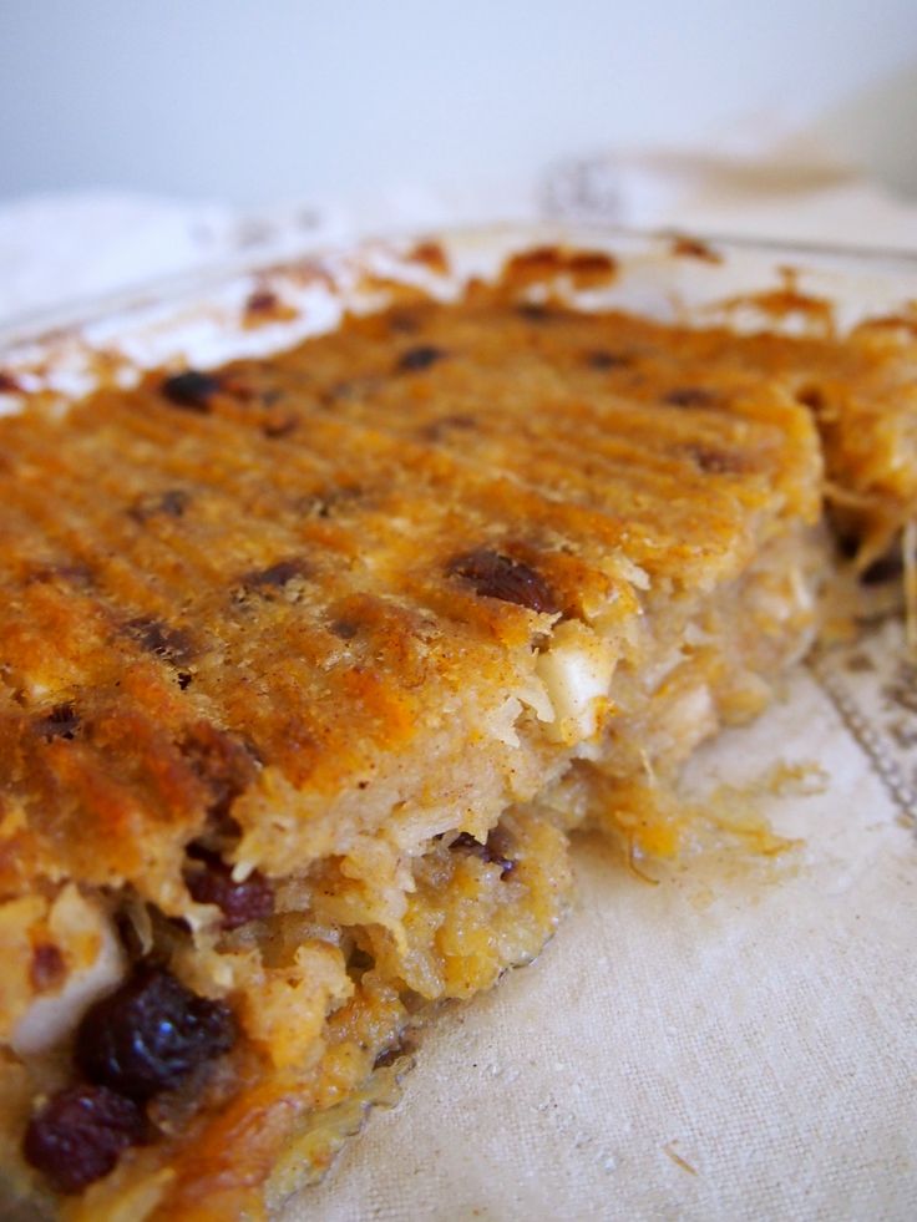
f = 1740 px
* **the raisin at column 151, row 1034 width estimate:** 9 mm
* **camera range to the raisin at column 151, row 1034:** 129 mm
